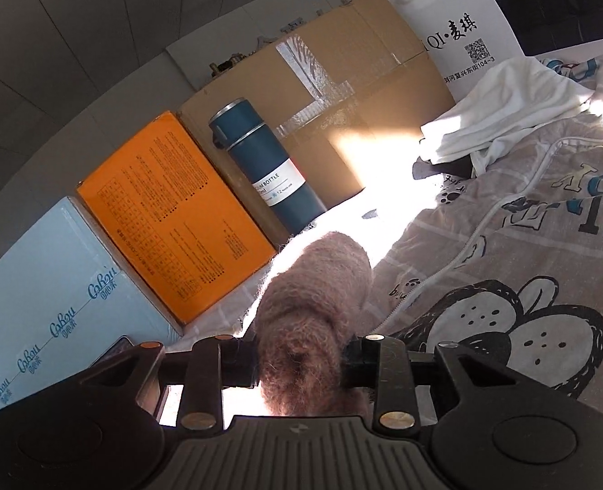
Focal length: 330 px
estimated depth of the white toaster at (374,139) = White toaster not visible
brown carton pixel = (344,90)
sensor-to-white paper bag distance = 53 centimeters
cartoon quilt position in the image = (535,280)
